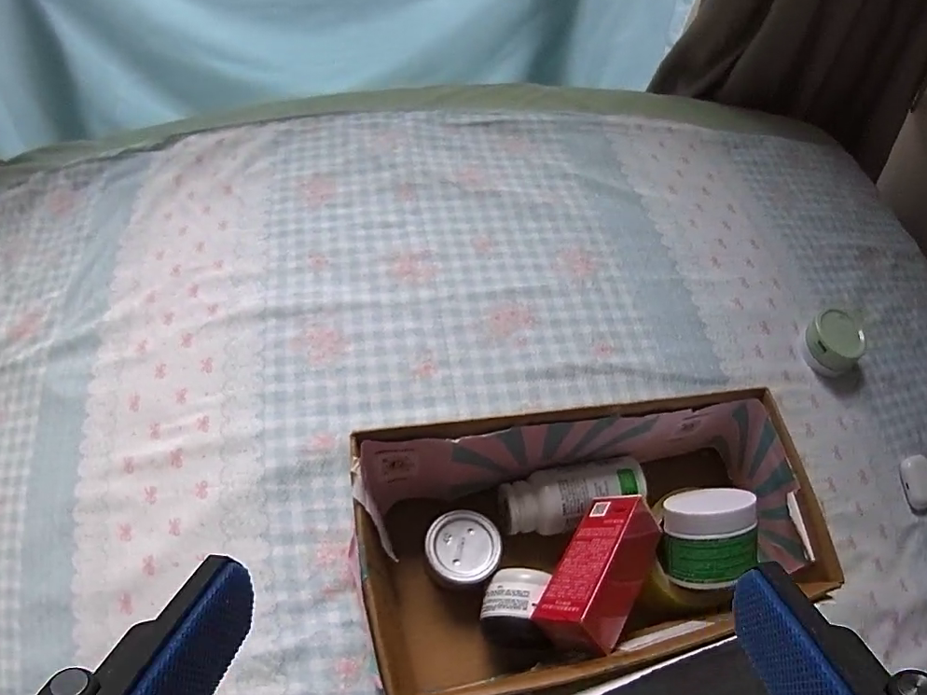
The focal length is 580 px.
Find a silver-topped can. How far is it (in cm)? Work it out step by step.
Position in the image: (463, 549)
Edges: (460, 588), (466, 510)
Apparent size = √((466 − 460)² + (588 − 510)²) = 78 px
Real size ≈ 5.5 cm
Distance = focal length × real size / apparent size = 580 × 5.5 / 78 = 40.9 cm
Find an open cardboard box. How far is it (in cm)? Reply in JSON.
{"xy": [421, 674], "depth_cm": 36.8}
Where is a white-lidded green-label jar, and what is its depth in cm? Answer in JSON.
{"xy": [711, 538], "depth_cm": 35.9}
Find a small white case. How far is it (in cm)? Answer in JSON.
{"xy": [918, 483], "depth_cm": 48.5}
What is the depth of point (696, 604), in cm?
38.5
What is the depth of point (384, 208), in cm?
58.8
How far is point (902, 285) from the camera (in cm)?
64.9
